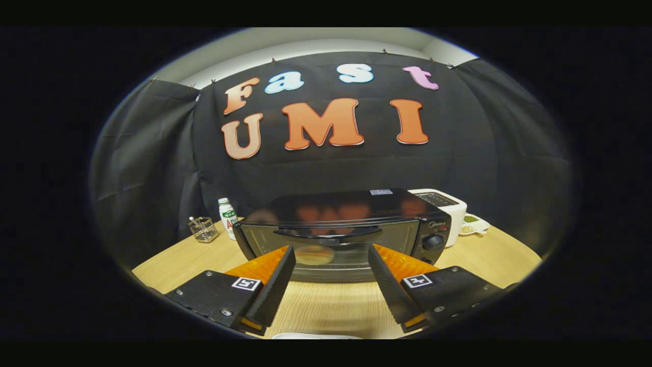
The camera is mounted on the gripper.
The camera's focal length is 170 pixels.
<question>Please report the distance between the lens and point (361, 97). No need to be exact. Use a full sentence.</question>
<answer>Point (361, 97) has a depth from the camera of 0.67 m.</answer>
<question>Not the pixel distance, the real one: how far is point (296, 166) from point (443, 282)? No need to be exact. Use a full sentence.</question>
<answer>The vector from point (296, 166) to point (443, 282) has a length of 0.80 m.</answer>
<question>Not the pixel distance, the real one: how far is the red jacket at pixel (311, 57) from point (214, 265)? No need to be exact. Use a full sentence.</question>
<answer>I can't spot any red jacket.</answer>
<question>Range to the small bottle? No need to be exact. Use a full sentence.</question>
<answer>Relative to the camera, the small bottle sits at a depth of 0.55 m.</answer>
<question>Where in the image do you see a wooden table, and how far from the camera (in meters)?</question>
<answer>(326, 306), 0.23 m</answer>
